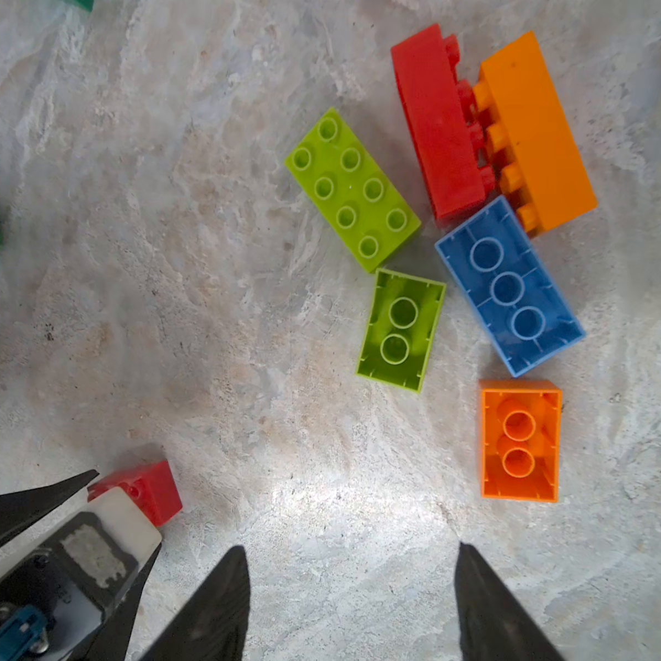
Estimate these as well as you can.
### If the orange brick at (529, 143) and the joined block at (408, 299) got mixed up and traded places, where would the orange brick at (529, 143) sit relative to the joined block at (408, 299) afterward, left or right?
left

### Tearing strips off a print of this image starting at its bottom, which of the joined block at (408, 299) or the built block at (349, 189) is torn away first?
the joined block

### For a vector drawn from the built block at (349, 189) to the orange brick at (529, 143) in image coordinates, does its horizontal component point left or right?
right

